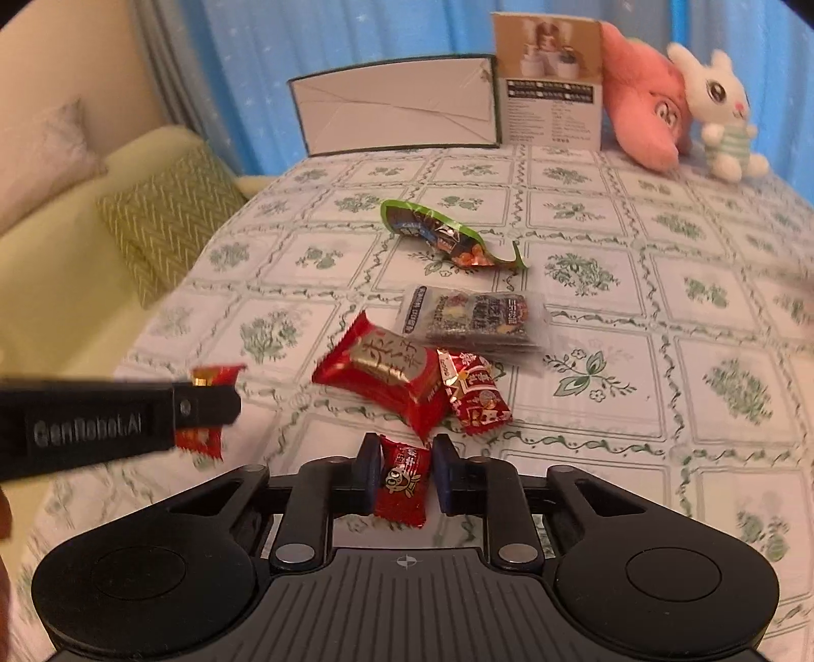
- I need to know which is nearer the camera, the crumpled green packet @ (443, 235) or the large red packet @ (382, 377).
A: the large red packet
B: the crumpled green packet
- A
- How long is the small red-and-white packet @ (473, 392) physically?
A: 0.041 metres
B: 0.167 metres
C: 0.082 metres
- A
